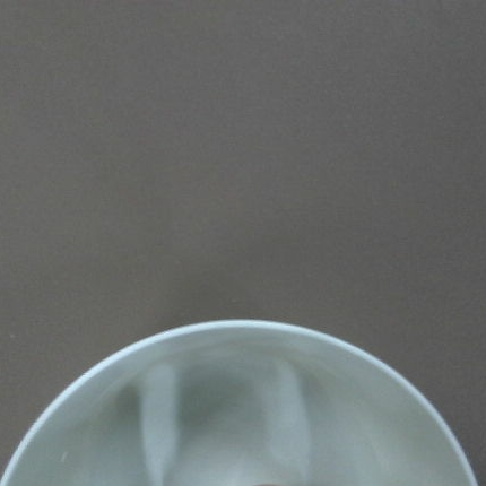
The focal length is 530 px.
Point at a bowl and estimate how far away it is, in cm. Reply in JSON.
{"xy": [205, 411], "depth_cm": 16.6}
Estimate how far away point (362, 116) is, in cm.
17.4
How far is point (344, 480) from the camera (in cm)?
16.3
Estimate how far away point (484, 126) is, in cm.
17.7
